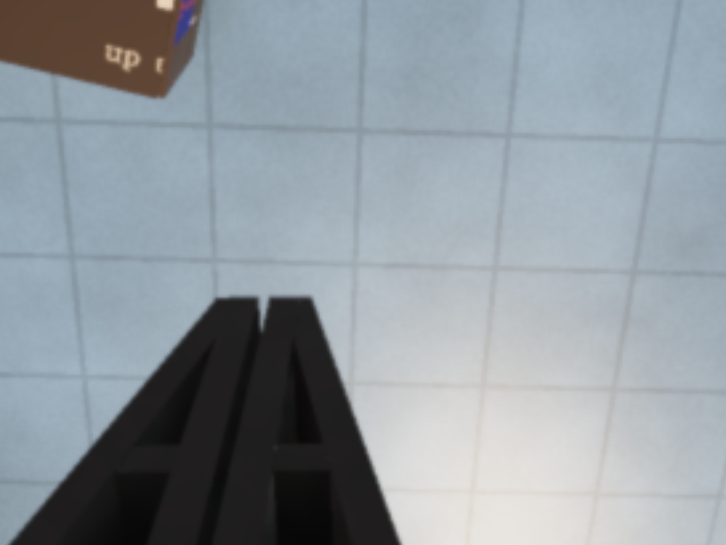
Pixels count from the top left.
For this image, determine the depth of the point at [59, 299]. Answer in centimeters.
Around 17.8 centimeters.
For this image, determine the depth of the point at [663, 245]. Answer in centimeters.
17.4 centimeters.
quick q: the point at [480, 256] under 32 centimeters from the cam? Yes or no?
Yes.
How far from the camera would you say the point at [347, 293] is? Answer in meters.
I'd say 0.178 meters.
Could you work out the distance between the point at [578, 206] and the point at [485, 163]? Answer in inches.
roughly 0.8 inches
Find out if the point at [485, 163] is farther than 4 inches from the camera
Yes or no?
Yes.
